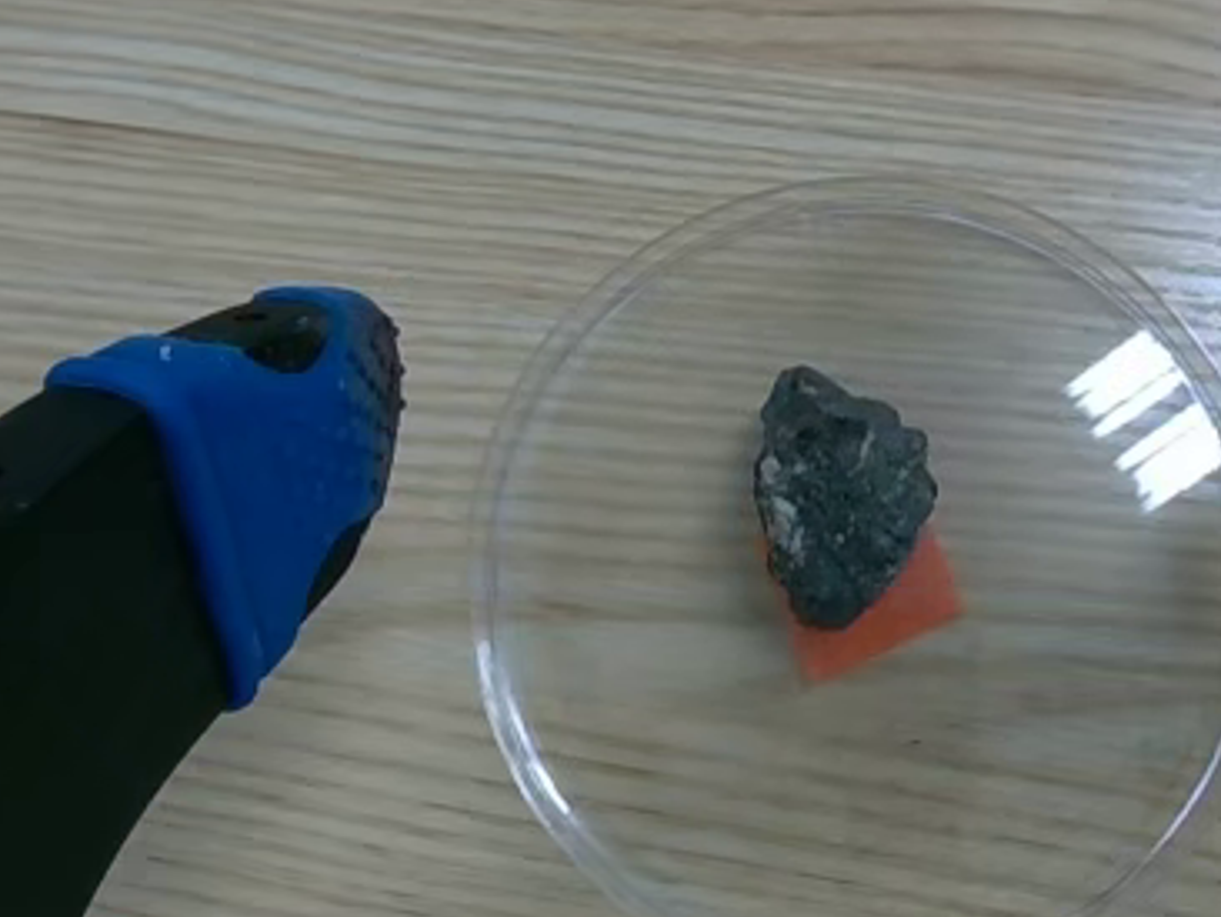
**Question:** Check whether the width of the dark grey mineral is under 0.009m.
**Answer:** Nope

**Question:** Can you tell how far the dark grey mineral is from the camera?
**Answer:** 0.155m

